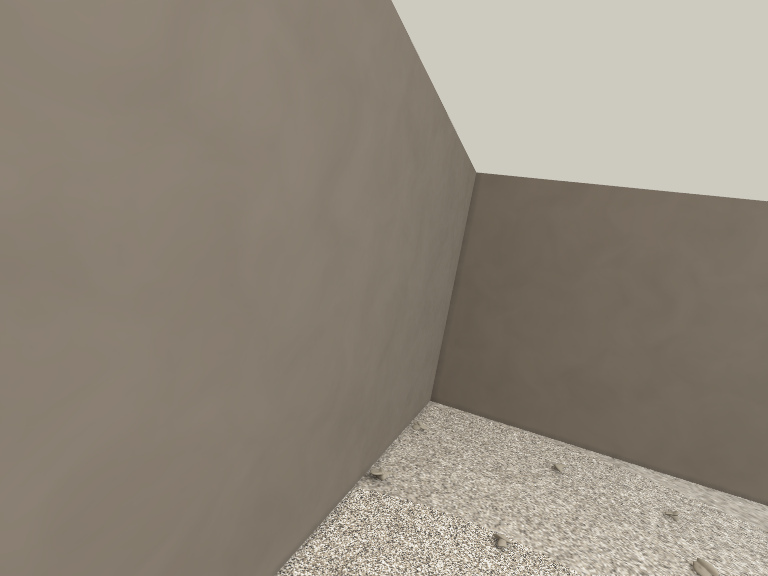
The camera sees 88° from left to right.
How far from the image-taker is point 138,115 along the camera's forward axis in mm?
682

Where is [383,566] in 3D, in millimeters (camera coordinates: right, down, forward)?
(-2, 1169, 1655)

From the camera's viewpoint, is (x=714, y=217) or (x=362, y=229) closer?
(x=362, y=229)

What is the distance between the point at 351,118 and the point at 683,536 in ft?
9.554

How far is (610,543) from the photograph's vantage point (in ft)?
6.903

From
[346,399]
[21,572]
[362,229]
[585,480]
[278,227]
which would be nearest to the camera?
[21,572]

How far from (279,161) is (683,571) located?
2.682 meters

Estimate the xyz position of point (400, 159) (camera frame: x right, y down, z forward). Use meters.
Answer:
(0.077, -0.601, 1.843)

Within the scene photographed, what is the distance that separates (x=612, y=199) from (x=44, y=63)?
3.612 m

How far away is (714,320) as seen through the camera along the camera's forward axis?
9.898 feet

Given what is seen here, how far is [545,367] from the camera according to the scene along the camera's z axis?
3.440 m

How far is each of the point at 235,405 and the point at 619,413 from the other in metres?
3.265

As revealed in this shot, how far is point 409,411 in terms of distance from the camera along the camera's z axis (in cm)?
307.7

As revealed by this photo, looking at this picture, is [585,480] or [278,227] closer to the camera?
[278,227]

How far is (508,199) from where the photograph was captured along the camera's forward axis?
11.620ft

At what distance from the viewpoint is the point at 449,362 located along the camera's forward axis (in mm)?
3737

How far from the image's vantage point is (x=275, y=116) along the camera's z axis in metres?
1.000

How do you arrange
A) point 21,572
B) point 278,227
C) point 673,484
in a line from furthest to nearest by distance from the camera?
point 673,484 → point 278,227 → point 21,572

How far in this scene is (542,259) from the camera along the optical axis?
3444 millimetres

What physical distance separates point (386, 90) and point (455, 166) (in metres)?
1.397

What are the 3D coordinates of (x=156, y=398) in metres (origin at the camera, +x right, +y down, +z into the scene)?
(-0.482, 0.234, 0.836)

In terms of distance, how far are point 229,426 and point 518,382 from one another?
2.967 metres

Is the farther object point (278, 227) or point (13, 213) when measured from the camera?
point (278, 227)
